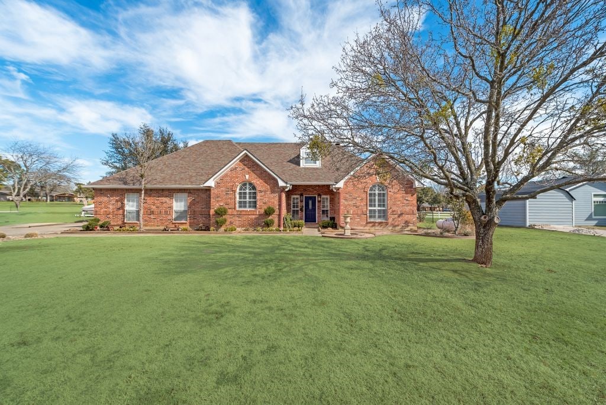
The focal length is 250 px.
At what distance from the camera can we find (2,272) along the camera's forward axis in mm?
6727

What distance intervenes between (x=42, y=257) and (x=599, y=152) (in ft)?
53.9

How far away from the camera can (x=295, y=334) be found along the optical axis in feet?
12.0

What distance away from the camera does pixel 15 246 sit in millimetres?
10328

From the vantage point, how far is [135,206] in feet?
57.1

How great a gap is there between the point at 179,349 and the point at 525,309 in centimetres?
579

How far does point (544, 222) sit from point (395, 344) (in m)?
24.4

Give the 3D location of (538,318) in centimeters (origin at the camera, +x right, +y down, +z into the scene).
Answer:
(393, 194, 414)

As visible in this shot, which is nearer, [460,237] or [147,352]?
[147,352]

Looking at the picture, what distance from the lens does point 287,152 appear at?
70.3 feet

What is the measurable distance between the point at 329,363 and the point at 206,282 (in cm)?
395

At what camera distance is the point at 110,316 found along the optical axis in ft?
13.9

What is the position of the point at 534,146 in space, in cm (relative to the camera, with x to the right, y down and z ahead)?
(610, -147, 652)

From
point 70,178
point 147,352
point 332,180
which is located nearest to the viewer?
point 147,352

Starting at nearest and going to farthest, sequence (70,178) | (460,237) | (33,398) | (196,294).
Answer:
(33,398) < (196,294) < (460,237) < (70,178)

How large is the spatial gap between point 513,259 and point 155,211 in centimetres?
1938

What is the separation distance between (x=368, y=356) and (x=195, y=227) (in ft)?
52.6

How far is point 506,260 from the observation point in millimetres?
7980

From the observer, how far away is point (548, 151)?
6137 mm

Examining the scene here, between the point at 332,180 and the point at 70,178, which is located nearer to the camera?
the point at 332,180

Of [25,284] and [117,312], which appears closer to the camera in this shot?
[117,312]

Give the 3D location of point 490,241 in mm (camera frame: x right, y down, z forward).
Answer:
(5572, 1167, 7348)

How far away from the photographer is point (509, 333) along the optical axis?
3.69m
